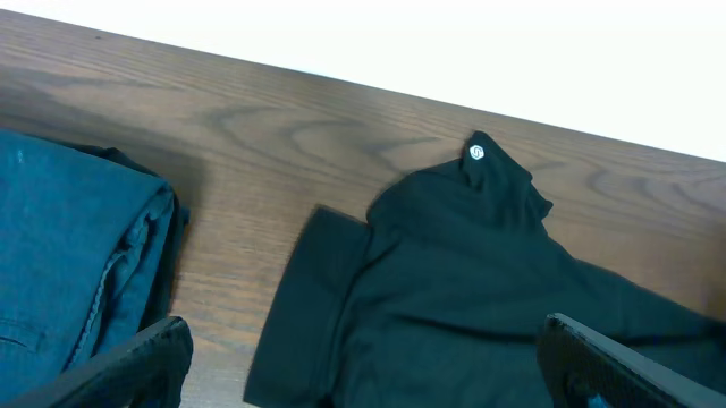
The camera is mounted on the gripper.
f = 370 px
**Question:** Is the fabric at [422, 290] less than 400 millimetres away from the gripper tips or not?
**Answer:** yes

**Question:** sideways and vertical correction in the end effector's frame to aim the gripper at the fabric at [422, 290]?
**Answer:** right 64 millimetres, down 204 millimetres

